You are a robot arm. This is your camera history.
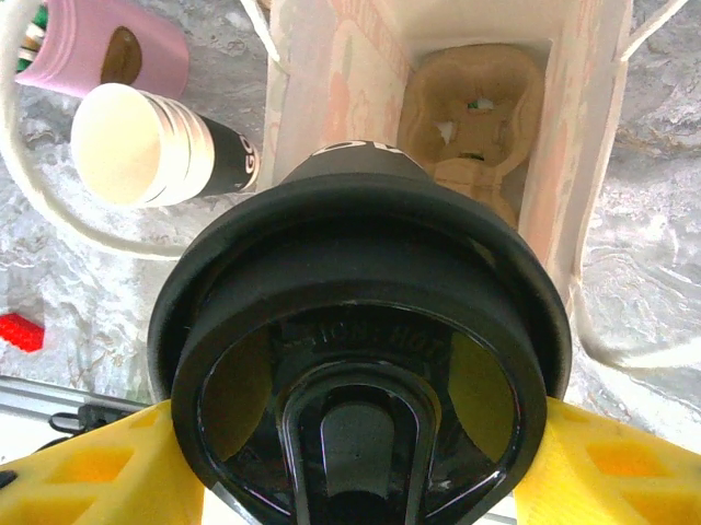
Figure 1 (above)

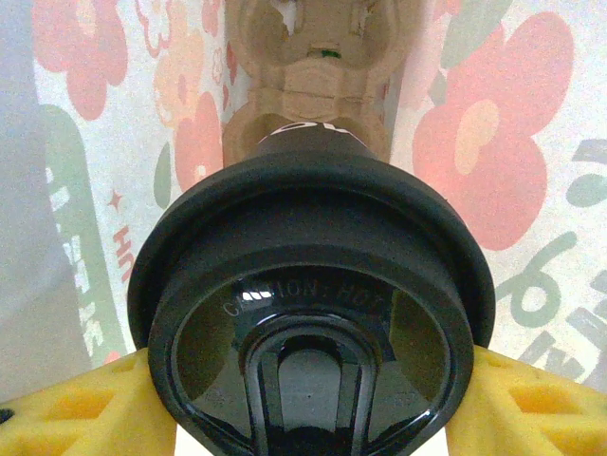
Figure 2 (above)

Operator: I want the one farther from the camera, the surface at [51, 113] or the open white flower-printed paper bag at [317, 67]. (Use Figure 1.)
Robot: The surface at [51, 113]
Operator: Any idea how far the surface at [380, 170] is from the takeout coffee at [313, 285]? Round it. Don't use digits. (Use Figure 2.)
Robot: Three centimetres
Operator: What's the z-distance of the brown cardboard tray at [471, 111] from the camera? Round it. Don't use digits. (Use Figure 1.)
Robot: Thirty-seven centimetres
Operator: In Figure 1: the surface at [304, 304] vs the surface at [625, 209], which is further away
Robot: The surface at [625, 209]
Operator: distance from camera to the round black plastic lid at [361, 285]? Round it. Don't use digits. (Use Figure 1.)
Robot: Seven centimetres
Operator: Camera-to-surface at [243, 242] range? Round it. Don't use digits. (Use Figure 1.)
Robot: Eight centimetres
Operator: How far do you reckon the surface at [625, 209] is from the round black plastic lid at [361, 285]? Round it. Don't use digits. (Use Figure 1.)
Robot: Thirty-six centimetres
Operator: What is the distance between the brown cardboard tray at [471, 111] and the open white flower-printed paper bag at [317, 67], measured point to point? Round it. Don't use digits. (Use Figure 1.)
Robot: Twenty-one centimetres
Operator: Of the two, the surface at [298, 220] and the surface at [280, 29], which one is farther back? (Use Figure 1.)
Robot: The surface at [280, 29]
